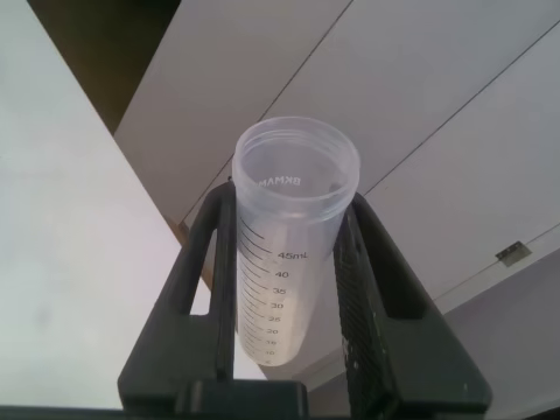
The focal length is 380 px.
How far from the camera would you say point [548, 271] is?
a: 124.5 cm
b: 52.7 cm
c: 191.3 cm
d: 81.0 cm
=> d: 81.0 cm
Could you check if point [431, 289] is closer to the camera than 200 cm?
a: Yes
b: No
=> a: Yes
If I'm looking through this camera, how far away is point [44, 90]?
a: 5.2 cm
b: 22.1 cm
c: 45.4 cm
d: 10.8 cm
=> c: 45.4 cm
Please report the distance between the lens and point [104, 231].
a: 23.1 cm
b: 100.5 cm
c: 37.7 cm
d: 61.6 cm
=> c: 37.7 cm
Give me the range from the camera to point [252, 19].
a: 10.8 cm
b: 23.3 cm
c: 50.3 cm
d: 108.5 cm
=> d: 108.5 cm
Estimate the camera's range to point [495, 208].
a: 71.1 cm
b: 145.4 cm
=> a: 71.1 cm
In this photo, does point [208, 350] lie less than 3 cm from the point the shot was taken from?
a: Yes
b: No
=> b: No
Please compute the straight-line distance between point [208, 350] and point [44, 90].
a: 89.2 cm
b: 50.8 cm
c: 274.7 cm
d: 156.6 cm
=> b: 50.8 cm
